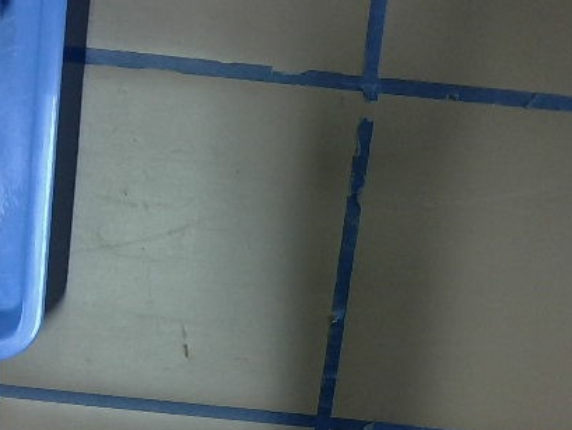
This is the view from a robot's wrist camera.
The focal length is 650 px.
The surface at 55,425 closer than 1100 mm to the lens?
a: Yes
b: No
a

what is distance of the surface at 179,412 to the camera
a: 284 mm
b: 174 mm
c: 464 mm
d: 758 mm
c

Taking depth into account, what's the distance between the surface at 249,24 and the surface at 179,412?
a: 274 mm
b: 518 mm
a

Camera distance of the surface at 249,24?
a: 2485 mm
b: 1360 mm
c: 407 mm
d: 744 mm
c

